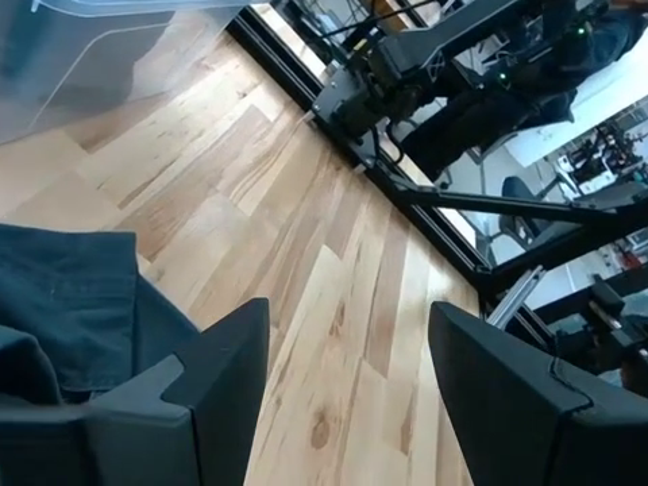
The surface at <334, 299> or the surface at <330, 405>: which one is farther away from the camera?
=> surface at <334, 299>
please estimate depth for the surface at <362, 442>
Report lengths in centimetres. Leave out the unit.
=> 40.3
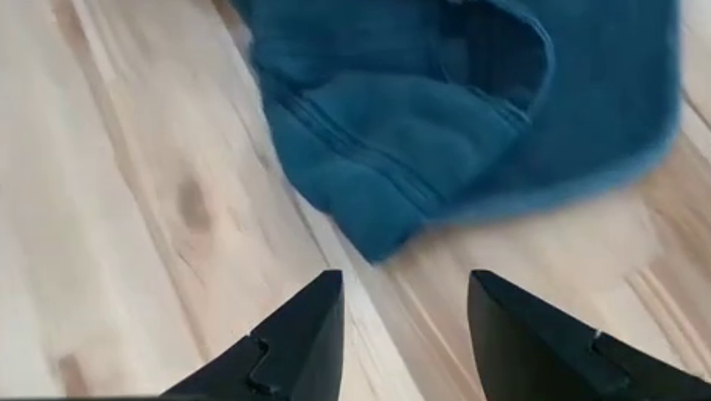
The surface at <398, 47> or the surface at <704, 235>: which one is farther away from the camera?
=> surface at <398, 47>
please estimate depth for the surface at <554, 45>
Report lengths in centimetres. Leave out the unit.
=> 23.5
